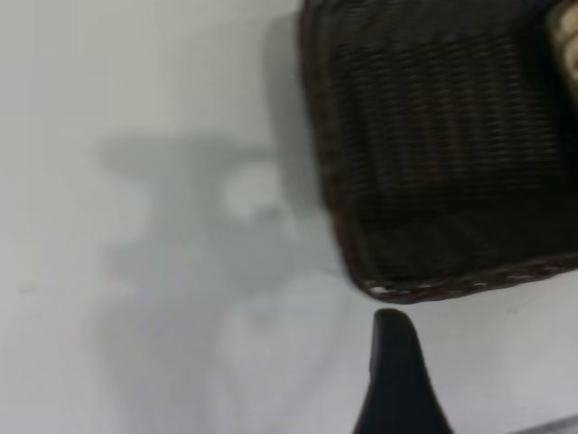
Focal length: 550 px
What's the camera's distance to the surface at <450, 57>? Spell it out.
forty-three centimetres
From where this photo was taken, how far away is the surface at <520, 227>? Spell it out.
thirty-nine centimetres
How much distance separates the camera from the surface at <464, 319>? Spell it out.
forty-six centimetres
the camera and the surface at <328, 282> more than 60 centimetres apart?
nope
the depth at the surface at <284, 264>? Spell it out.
forty-three centimetres
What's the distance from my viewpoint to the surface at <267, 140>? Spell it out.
forty-two centimetres
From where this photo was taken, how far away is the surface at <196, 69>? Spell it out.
forty-one centimetres
